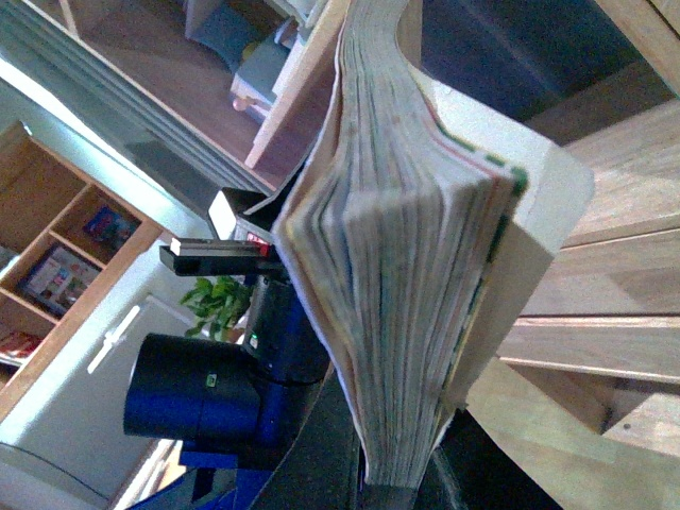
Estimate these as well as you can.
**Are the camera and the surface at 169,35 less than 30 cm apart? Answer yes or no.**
no

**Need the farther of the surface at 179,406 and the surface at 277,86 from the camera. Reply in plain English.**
Of the surface at 179,406 and the surface at 277,86, the one with the larger depth is the surface at 277,86.

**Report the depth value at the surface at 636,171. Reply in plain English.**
The camera sees the surface at 636,171 at a depth of 43.8 cm.

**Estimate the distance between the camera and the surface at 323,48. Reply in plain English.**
The surface at 323,48 sits 42.1 cm from the camera.

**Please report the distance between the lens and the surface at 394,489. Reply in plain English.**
The estimated depth of the surface at 394,489 from the camera is 7.4 cm.

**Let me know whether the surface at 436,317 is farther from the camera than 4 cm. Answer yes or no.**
yes

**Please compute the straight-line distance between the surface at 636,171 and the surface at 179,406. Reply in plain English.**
The surface at 636,171 and the surface at 179,406 are 48.2 cm apart.

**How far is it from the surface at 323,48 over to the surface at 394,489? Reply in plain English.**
The estimated distance from the surface at 394,489 to the surface at 323,48 is 42.9 cm.

